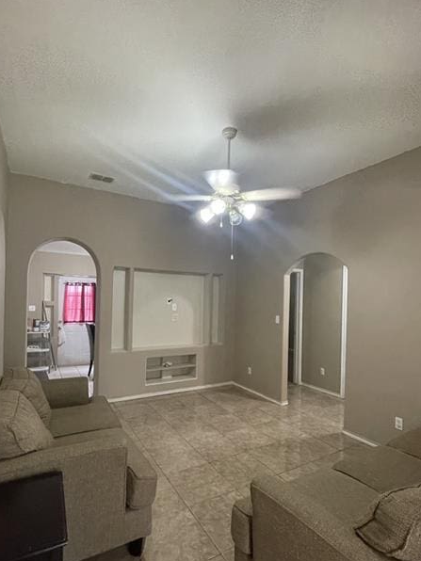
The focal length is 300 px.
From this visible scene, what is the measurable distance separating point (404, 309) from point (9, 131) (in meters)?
4.18

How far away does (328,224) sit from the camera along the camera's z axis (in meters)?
3.79

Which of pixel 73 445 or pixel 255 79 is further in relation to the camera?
pixel 255 79

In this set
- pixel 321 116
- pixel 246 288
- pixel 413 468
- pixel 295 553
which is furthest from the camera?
pixel 246 288

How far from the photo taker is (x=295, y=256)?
422 cm

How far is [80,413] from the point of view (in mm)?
2596

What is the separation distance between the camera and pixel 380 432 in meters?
3.11

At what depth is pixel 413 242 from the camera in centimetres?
296

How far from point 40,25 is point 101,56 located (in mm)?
338

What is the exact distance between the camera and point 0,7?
1.60 meters

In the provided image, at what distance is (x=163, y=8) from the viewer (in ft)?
5.27

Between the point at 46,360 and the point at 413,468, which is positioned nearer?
the point at 413,468

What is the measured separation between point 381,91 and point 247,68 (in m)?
1.00

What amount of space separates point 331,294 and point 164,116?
3925 mm

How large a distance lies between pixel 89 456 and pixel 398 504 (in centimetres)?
137

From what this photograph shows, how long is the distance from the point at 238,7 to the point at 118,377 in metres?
4.16

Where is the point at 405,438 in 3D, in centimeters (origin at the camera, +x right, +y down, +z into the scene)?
(153, 125, 232)

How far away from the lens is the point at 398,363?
9.86ft

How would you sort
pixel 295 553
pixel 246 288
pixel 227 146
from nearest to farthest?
pixel 295 553 → pixel 227 146 → pixel 246 288

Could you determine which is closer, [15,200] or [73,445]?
[73,445]

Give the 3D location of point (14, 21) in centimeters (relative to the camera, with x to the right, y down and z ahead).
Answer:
(-109, -143, 168)

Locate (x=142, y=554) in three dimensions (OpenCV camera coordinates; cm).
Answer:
(-41, 166, 169)

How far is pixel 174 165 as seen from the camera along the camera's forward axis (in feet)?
11.3
